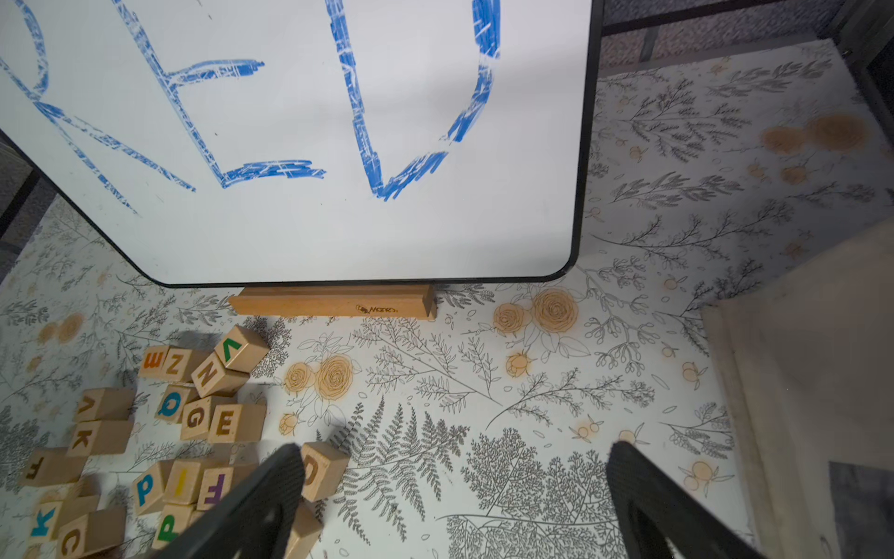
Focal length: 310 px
If I'm looking through this camera, how far away is the white flower-print table cover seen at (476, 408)? (in centimetres)
The white flower-print table cover sits about 26.3 centimetres away.
Must the jaws be moved left so they line up with the pale block seen at (237, 426)?
yes
does the gripper need to shift right to line up with the white flower-print table cover
yes
